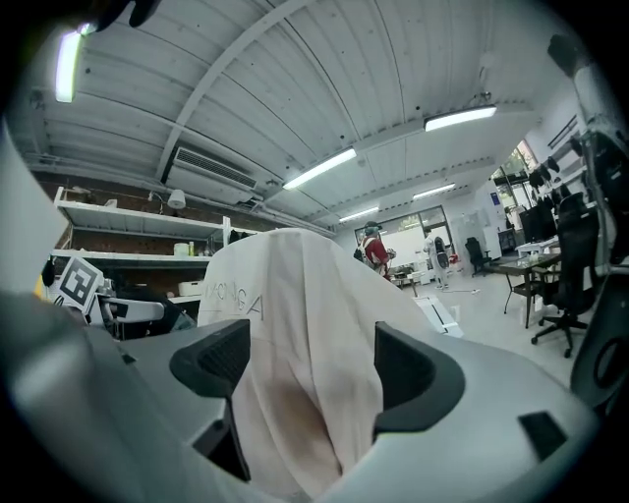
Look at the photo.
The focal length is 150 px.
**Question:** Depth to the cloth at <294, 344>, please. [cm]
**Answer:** Roughly 14.2 centimetres.

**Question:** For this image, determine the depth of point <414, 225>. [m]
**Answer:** Roughly 4.310 metres.

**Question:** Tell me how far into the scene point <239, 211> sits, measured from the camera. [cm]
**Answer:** 282.9 centimetres.

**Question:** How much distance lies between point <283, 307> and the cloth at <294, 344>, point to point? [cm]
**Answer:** roughly 4.2 centimetres

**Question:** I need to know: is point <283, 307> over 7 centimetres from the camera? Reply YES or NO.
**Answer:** YES

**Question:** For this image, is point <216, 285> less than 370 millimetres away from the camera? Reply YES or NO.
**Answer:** YES

